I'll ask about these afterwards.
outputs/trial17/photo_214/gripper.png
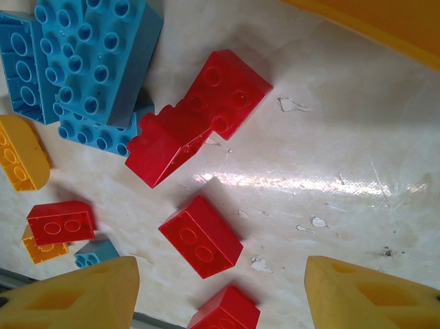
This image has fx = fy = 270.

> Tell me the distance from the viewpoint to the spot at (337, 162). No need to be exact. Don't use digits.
One hundred forty-two millimetres.
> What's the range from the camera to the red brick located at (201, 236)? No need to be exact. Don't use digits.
One hundred seventy-two millimetres.
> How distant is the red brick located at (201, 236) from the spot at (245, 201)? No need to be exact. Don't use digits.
Thirty-six millimetres.
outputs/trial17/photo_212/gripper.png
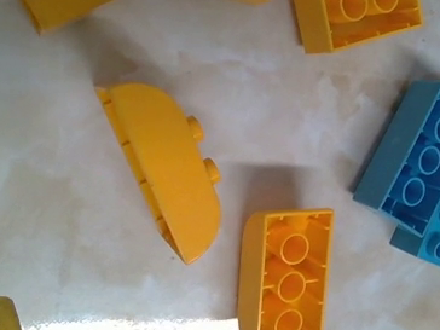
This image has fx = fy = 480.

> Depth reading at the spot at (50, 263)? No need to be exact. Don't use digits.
One hundred seventy-six millimetres.
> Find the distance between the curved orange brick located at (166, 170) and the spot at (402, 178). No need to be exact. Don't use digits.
One hundred twelve millimetres.
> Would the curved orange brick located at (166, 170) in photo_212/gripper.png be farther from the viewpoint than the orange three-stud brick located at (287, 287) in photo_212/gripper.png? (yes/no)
No.
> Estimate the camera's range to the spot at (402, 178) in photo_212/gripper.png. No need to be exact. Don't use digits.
Two hundred seven millimetres.
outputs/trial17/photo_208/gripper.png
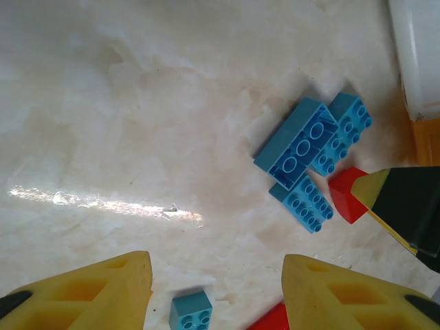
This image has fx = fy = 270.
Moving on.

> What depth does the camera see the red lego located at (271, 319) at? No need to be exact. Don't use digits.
Three hundred nine millimetres.
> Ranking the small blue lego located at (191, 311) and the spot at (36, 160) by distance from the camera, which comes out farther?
The small blue lego located at (191, 311).
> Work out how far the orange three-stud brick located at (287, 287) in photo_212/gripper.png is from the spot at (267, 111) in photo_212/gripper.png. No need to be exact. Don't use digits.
Seventy-three millimetres.
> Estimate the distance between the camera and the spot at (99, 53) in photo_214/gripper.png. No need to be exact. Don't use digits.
One hundred thirty-four millimetres.
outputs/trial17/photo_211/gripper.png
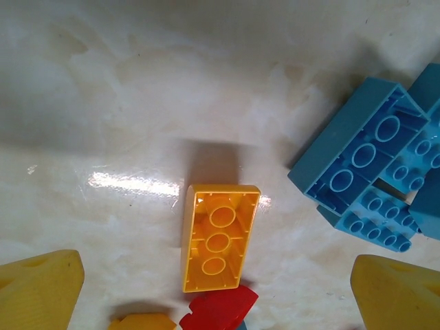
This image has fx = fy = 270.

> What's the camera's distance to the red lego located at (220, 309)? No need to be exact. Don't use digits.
One hundred sixty millimetres.
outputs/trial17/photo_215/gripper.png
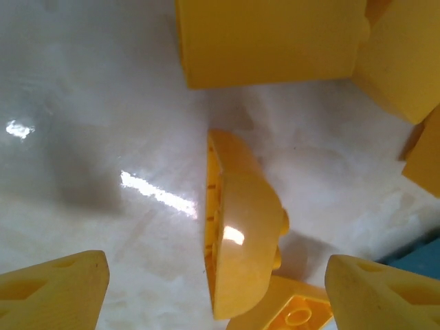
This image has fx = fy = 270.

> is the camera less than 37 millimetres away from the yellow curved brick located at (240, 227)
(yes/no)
No.
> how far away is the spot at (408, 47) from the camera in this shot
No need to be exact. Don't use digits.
Seventy-seven millimetres.
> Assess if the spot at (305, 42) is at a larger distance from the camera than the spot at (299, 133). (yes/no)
No.
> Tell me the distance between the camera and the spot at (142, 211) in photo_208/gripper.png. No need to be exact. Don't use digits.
One hundred ninety millimetres.
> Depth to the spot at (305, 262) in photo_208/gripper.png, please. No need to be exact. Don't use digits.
Eighty-two millimetres.
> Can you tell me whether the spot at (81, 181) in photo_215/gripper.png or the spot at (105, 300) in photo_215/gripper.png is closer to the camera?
The spot at (81, 181) in photo_215/gripper.png.
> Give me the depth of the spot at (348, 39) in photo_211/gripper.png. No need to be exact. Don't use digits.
One hundred twenty-seven millimetres.
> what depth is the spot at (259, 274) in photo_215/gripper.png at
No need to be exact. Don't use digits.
Ninety millimetres.
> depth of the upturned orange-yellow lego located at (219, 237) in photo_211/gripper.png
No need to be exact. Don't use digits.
One hundred thirty-eight millimetres.
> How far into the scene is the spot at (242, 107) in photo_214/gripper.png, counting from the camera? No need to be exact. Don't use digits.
One hundred twenty-five millimetres.
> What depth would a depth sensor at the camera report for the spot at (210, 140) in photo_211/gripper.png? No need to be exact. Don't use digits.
One hundred thirty-five millimetres.
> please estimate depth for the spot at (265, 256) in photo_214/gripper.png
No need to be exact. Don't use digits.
One hundred eighty-eight millimetres.
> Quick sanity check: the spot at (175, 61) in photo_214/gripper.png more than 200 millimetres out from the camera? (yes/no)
No.
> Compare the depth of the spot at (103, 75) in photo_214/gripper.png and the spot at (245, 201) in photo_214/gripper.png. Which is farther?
The spot at (245, 201) in photo_214/gripper.png.
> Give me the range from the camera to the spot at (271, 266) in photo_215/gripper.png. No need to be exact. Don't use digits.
Eighty-nine millimetres.
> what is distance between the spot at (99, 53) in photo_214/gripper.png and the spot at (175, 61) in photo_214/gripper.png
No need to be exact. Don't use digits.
Forty millimetres.
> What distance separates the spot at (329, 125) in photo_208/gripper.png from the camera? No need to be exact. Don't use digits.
Two hundred seven millimetres.
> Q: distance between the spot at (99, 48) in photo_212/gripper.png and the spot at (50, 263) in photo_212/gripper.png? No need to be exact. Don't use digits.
Seventy-nine millimetres.
